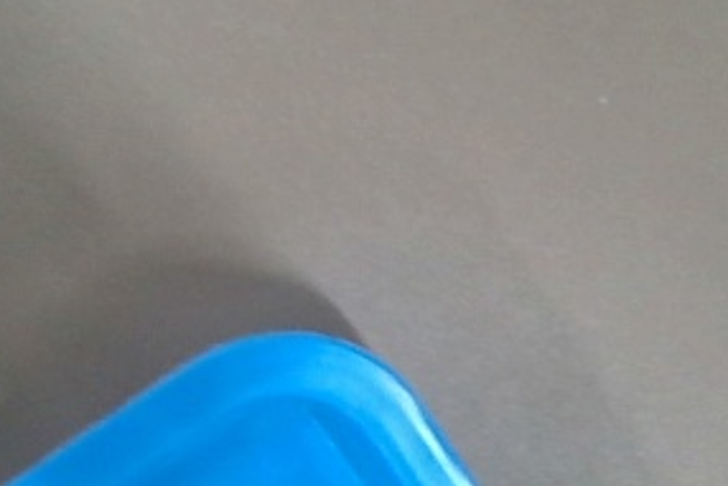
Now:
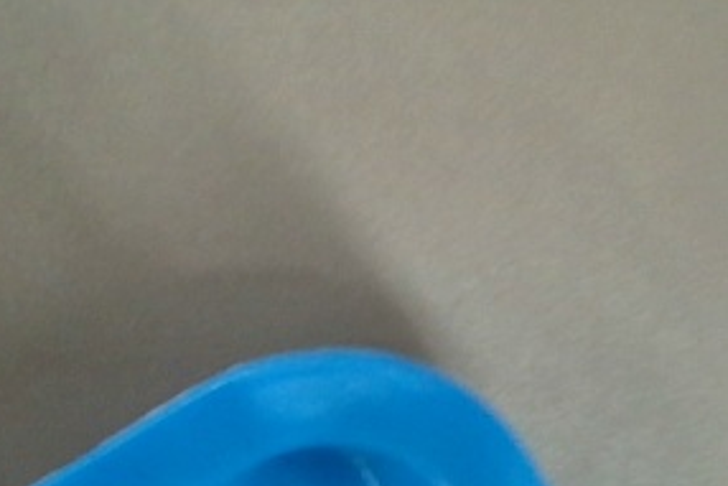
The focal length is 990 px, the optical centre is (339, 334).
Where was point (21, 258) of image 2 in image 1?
[57, 280]
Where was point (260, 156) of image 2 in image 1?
[223, 201]
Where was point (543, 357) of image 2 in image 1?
[435, 334]
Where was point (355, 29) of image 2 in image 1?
[285, 109]
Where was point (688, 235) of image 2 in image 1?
[535, 242]
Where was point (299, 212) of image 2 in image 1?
[252, 239]
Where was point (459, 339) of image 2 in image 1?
[373, 324]
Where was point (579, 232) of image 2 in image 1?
[455, 244]
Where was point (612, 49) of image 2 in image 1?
[470, 113]
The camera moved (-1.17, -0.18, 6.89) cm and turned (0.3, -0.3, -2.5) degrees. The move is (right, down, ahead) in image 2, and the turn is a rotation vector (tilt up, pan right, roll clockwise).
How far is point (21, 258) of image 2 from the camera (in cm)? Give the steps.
Match in image 1: (57, 280)
Lens distortion: small
Without the rotation = (57, 280) rotated by (-0.3, 0.3, 2.5) degrees = (65, 273)
Disparity in x = 65 - 21 = 44 px
Pixels from centre = 65 - 339 = -274 px
Depth = (focal length · move right - pixels from centre · move ahead) / disparity = (990 · (-1.17) - (-274) · 6.89) / 44 = (-1158.3 - (-1887.86)) / 44 = 729.56 / 44 = 16.6 cm
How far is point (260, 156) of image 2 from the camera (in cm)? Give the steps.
Match in image 1: (223, 201)
Lens distortion: small
Without the rotation = (223, 201) rotated by (-0.3, 0.3, 2.5) degrees = (234, 202)
Disparity in y = 202 - 156 = 46 px
Pixels from centre = 202 - 334 = -132 px
Depth = (focal length · move down - pixels from centre · move ahead) / disparity = (990 · (-0.18) - (-132) · 6.89) / 46 = (-178.2 - (-909.48)) / 46 = 731.28 / 46 = 15.9 cm
